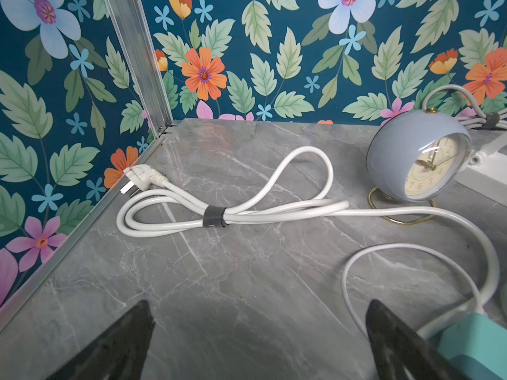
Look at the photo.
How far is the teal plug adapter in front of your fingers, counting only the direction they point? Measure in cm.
0.9 cm
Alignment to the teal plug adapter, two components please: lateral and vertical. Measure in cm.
12.4 cm to the right / 4.2 cm down
